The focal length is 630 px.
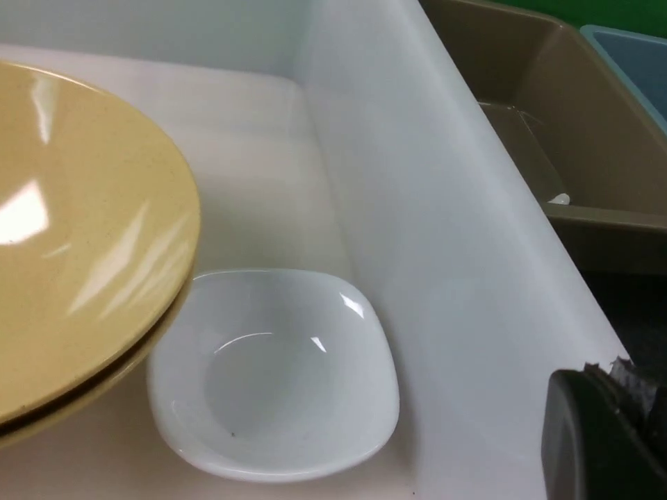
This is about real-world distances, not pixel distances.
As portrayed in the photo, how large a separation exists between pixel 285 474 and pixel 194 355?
86mm

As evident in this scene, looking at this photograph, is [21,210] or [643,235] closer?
[21,210]

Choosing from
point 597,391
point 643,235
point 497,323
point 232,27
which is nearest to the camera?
point 597,391

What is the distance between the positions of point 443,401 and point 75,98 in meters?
0.25

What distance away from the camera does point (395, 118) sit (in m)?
0.39

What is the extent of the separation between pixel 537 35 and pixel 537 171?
143 millimetres

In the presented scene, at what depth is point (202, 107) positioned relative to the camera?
537 mm

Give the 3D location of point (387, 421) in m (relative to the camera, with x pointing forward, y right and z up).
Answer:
(0.316, 0.027, -0.087)

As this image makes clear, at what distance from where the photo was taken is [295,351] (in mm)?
359

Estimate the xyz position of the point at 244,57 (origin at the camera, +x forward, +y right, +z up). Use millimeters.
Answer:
(582, -81, 176)

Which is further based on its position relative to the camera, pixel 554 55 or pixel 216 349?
pixel 554 55

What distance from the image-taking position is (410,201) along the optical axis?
1.191 ft

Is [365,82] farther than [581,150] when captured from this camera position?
No

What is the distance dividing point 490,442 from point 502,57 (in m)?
0.46

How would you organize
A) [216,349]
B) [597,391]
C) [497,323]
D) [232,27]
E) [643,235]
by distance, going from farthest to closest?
[232,27] → [643,235] → [216,349] → [497,323] → [597,391]

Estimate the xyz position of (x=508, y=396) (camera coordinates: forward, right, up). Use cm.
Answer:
(26.4, 7.5, -6.3)

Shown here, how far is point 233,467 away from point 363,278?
17.6 cm

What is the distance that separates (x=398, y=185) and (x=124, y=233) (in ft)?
0.52

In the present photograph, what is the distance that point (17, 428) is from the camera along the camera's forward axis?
21.7 centimetres

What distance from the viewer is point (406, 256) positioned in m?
0.36

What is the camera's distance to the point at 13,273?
33.8 centimetres

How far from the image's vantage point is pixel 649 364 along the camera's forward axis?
1.464ft

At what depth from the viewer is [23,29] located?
1.774 feet
